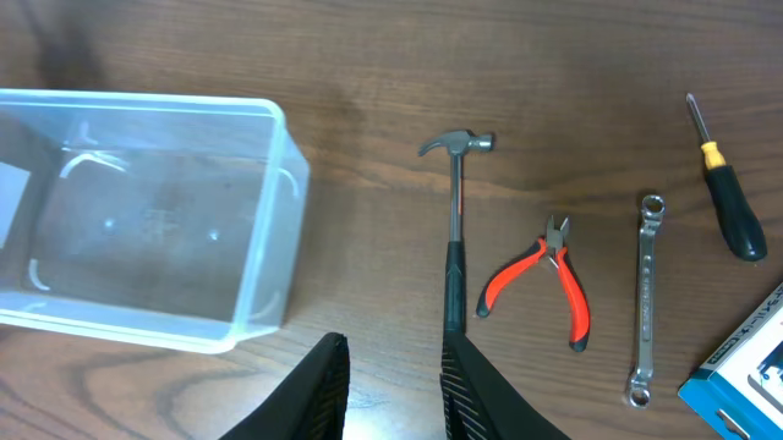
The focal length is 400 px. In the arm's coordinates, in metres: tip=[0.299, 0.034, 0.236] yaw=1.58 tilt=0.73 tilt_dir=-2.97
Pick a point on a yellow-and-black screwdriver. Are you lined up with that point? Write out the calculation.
Yellow-and-black screwdriver: at (740, 226)
Spot straight below the gripper: (431, 345)
Error right in the picture ≈ 0.241 m
Error up in the picture ≈ 0.089 m
Picture right, in the arm's axes = (cos(yaw), sin(yaw)) = (cos(1.58), sin(1.58)) = (-0.009, 1.000)
Picture up, in the arm's axes = (-sin(yaw), cos(yaw)) = (-1.000, -0.009)
Move = error right × picture right + error up × picture up = 0.241 × (-0.009, 1.000) + 0.089 × (-1.000, -0.009) = (-0.091, 0.240) m
New position = tip + move = (0.299, 0.034) + (-0.091, 0.240) = (0.208, 0.274) m
Distance to move = √((-0.091)² + 0.240²) = 0.257 m
Lined up (within 0.02 m)? 0.257 ≥ 0.02, so no
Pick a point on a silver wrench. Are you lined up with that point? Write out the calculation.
Silver wrench: at (653, 207)
Spot straight below the gripper: (431, 345)
Error right in the picture ≈ 0.188 m
Error up in the picture ≈ 0.111 m
Picture right, in the arm's axes = (cos(yaw), sin(yaw)) = (cos(1.58), sin(1.58)) = (-0.009, 1.000)
Picture up, in the arm's axes = (-sin(yaw), cos(yaw)) = (-1.000, -0.009)
Move = error right × picture right + error up × picture up = 0.188 × (-0.009, 1.000) + 0.111 × (-1.000, -0.009) = (-0.113, 0.187) m
New position = tip + move = (0.299, 0.034) + (-0.113, 0.187) = (0.186, 0.221) m
Distance to move = √((-0.113)² + 0.187²) = 0.218 m
Lined up (within 0.02 m)? 0.218 ≥ 0.02, so no
